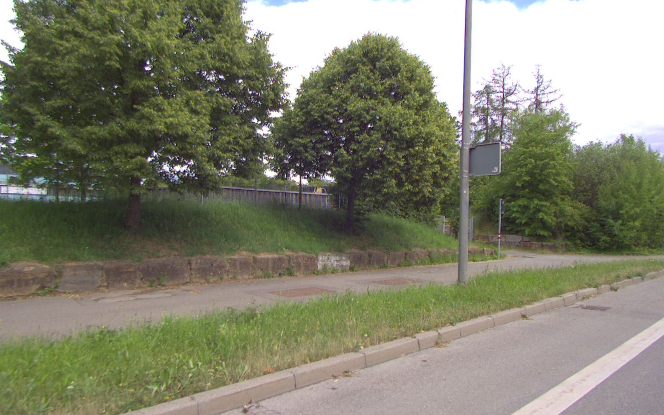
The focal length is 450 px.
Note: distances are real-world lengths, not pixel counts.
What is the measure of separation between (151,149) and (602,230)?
27817 mm

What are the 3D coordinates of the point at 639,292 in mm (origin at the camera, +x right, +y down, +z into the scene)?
(6764, 1817, 10630)

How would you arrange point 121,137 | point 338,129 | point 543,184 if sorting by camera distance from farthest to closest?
point 543,184 > point 338,129 > point 121,137

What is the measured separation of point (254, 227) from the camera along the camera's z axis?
51.9 feet

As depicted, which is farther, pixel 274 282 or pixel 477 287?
pixel 274 282

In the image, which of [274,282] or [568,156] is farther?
[568,156]

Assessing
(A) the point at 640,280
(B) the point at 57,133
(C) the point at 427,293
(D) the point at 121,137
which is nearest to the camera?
(C) the point at 427,293

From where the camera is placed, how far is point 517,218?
98.9 ft

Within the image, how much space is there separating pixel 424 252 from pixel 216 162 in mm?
11101

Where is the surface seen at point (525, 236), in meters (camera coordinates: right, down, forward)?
(11.93, 1.79, 29.31)

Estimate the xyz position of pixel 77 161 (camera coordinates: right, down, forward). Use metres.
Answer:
(-5.74, -1.01, 9.77)

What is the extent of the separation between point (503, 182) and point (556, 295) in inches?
932

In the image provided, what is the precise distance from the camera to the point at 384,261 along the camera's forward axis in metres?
17.7

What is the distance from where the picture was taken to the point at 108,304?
27.8 ft

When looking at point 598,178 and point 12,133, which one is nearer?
point 12,133

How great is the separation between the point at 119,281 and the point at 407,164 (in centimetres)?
988

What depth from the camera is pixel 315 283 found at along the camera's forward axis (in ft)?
40.1

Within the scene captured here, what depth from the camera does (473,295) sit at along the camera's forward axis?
809 cm

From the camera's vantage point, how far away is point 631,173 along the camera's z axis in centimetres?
2926

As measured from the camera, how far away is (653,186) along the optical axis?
2872 centimetres

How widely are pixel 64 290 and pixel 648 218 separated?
100ft

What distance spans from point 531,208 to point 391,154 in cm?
1755

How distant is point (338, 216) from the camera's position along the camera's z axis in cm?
2022
